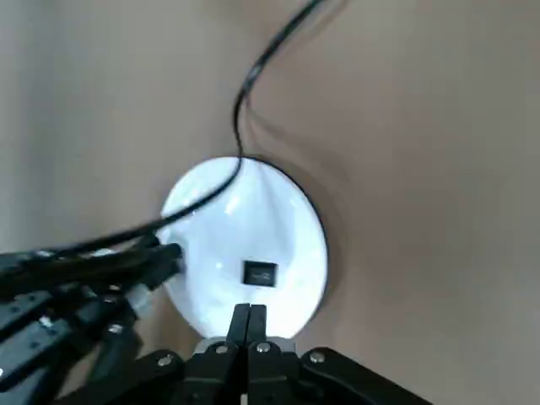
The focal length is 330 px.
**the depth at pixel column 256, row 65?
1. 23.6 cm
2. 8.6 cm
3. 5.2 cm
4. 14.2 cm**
1. 23.6 cm

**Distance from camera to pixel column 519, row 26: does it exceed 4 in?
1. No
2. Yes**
2. Yes

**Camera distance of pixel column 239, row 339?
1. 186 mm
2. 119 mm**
2. 119 mm

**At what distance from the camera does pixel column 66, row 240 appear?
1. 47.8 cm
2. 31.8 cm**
2. 31.8 cm

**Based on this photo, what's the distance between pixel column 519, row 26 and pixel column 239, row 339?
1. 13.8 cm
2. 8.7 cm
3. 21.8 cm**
3. 21.8 cm

